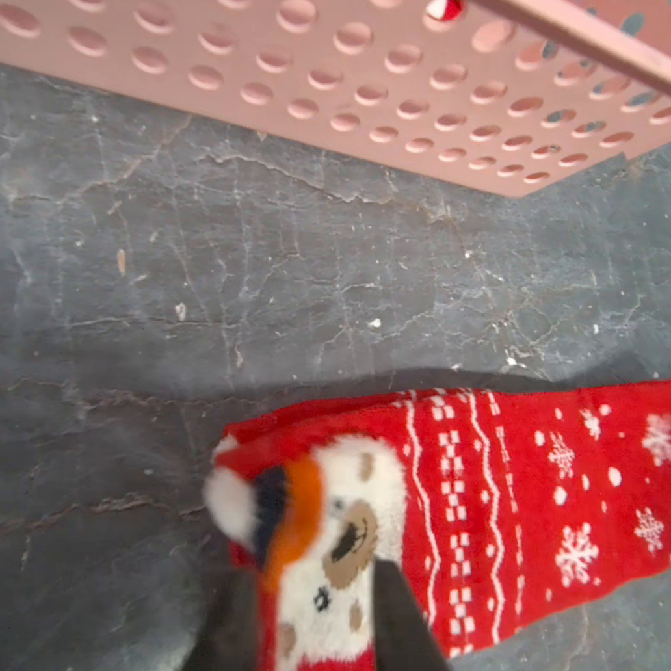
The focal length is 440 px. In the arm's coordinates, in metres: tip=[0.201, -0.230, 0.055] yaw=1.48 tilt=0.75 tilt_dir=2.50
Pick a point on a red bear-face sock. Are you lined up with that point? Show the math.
Red bear-face sock: pixel (527, 501)
Where the gripper would land if it went straight down: (282, 571)
Gap right in the picture ≈ 0.107 m
Gap up in the picture ≈ 0.006 m
Picture right, in the arm's axes = (cos(yaw), sin(yaw)) = (cos(1.48), sin(1.48)) = (0.091, 0.996)
Picture up, in the arm's axes = (-sin(yaw), cos(yaw)) = (-0.996, 0.091)
Move = gap right × picture right + gap up × picture up = 0.107 × (0.091, 0.996) + 0.006 × (-0.996, 0.091) = (0.004, 0.107) m
New position = tip + move = (0.201, -0.230) + (0.004, 0.107) = (0.205, -0.123) m
Distance to move = √(0.004² + 0.107²) = 0.107 m
Lined up (within 0.02 m)? 0.107 ≥ 0.02, so no
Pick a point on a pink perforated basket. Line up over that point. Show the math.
Pink perforated basket: pixel (493, 97)
Where the gripper would land if it went straight down: (282, 571)
Gap right in the picture ≈ 0.055 m
Gap up in the picture ≈ 0.123 m
Picture right, in the arm's axes = (cos(yaw), sin(yaw)) = (cos(1.48), sin(1.48)) = (0.091, 0.996)
Picture up, in the arm's axes = (-sin(yaw), cos(yaw)) = (-0.996, 0.091)
Move = gap right × picture right + gap up × picture up = 0.055 × (0.091, 0.996) + 0.123 × (-0.996, 0.091) = (-0.118, 0.066) m
New position = tip + move = (0.201, -0.230) + (-0.118, 0.066) = (0.083, -0.164) m
Distance to move = √((-0.118)² + 0.066²) = 0.135 m
Lined up before the move (within 0.02 m)? 0.135 ≥ 0.02, so no
